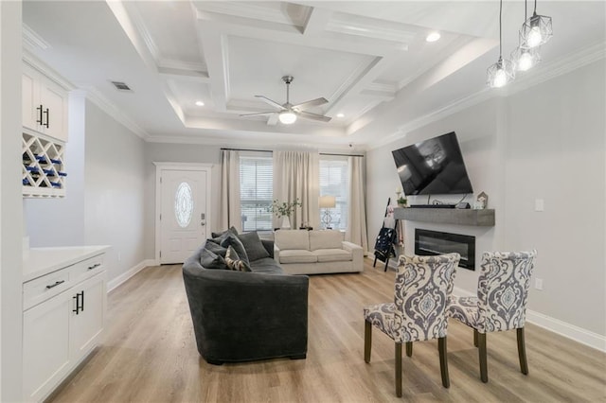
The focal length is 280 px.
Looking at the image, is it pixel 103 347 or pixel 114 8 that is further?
pixel 103 347

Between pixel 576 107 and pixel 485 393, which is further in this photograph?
pixel 576 107

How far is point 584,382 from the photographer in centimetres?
211

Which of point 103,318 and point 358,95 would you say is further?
point 358,95

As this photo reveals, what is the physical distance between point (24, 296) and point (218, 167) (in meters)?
4.83

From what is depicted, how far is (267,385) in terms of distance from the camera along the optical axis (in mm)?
2066

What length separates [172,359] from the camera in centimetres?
239

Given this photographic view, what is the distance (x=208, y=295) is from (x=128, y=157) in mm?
3929

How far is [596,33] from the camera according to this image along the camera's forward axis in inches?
96.2

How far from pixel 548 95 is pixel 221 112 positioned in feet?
14.9

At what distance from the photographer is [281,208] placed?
632cm

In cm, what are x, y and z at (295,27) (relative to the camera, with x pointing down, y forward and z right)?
(-158, 256, -6)

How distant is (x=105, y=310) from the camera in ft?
8.61

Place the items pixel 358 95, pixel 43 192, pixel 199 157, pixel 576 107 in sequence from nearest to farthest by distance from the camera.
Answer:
pixel 43 192
pixel 576 107
pixel 358 95
pixel 199 157

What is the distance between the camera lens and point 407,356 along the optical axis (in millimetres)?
2465

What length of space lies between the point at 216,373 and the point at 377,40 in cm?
331

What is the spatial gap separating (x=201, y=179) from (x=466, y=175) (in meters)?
5.02

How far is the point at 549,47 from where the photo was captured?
265 cm

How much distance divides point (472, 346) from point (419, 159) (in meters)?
2.76

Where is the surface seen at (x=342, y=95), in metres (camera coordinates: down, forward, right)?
(-1.60, 4.22, 0.59)

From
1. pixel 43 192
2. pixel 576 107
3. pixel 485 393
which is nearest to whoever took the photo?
pixel 485 393

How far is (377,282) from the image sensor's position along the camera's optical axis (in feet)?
15.6

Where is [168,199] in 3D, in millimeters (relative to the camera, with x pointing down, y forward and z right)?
(-50, 5992, -2875)
